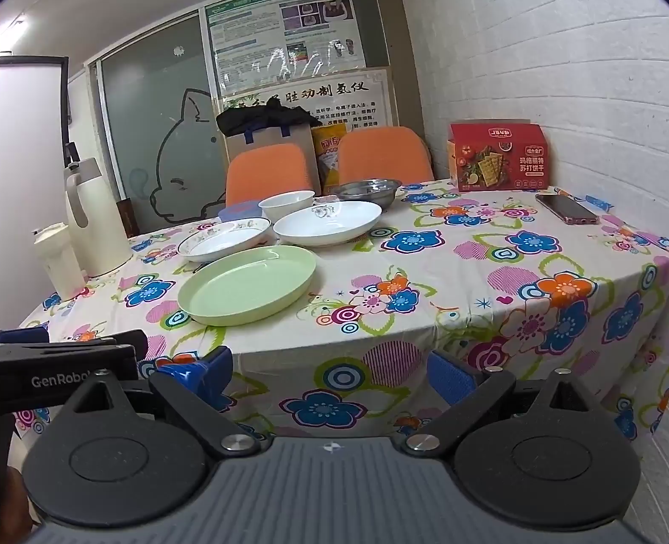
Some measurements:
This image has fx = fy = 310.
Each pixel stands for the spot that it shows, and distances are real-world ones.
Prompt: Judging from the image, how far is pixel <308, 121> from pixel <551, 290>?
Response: 1.35 m.

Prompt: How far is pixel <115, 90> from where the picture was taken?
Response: 1.36 m.

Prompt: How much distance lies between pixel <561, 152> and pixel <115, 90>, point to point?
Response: 2.21 m.

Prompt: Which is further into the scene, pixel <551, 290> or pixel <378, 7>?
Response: Pixel <378, 7>.

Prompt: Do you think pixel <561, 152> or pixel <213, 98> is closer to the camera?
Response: Pixel <561, 152>.

